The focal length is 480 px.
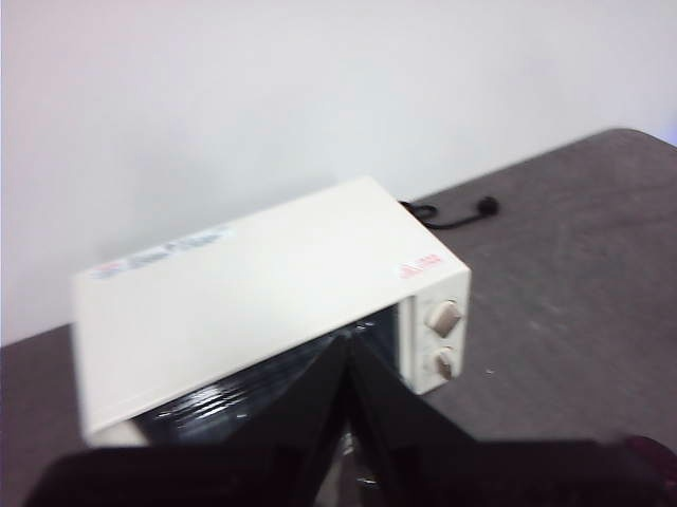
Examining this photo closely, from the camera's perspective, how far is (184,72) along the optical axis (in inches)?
24.17

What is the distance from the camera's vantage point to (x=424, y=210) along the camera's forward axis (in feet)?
2.921

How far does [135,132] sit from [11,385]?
15.42 inches

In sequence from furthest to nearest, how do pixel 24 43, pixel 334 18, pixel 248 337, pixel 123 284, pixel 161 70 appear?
pixel 334 18 > pixel 161 70 > pixel 24 43 > pixel 123 284 > pixel 248 337

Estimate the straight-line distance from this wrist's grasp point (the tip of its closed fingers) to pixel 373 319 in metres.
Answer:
0.442

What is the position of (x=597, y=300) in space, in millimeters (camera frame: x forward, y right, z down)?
(690, 358, 66)

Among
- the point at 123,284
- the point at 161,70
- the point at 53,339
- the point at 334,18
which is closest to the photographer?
the point at 123,284

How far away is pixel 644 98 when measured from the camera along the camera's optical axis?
1060mm

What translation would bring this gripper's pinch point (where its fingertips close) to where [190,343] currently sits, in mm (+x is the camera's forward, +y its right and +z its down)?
(297, -137, 49)

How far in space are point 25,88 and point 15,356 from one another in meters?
0.392

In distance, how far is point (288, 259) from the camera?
49.3 cm

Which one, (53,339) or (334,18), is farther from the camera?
(53,339)

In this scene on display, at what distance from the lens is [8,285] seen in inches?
26.49

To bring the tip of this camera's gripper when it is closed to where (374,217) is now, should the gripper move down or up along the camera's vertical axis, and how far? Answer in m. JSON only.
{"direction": "up", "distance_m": 0.071}

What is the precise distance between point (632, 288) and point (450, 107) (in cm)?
40.8

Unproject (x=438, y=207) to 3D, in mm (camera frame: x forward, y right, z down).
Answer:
(894, 171, -87)

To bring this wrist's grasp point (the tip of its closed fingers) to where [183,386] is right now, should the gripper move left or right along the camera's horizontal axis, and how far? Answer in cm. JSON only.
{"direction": "left", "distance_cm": 13.2}

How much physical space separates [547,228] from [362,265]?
1.557 feet

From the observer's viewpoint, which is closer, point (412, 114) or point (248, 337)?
point (248, 337)

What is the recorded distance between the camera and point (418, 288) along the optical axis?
450mm

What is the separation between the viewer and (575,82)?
0.938m

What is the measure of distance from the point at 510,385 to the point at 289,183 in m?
0.444

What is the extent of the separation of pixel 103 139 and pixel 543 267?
653 millimetres

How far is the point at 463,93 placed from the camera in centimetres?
83.0

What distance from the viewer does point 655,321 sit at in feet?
2.141

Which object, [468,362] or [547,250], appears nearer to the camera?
[468,362]

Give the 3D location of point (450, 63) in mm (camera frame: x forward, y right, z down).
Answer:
(783, 168, -310)
